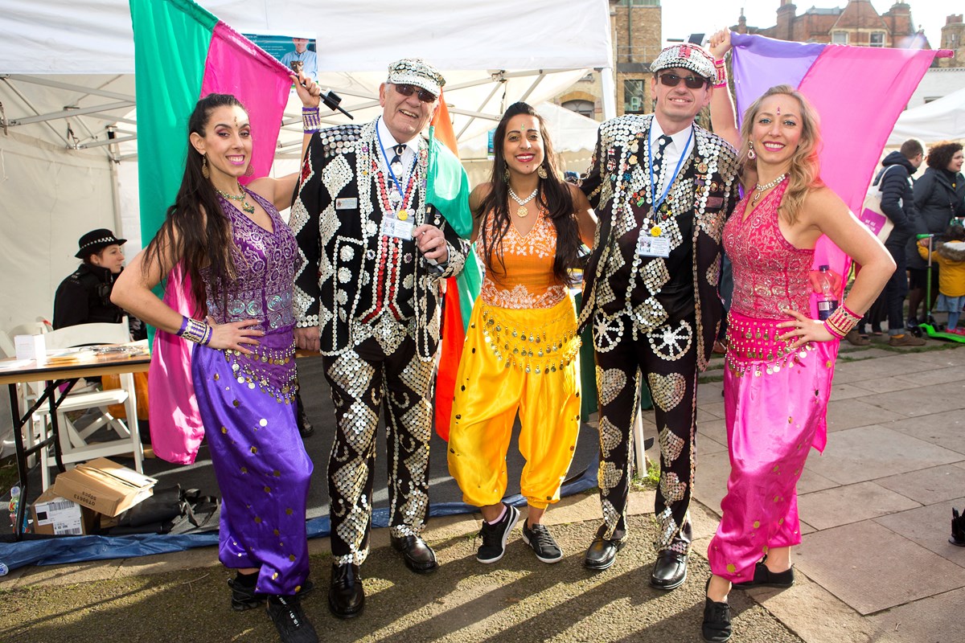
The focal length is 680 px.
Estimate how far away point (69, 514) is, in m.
3.266
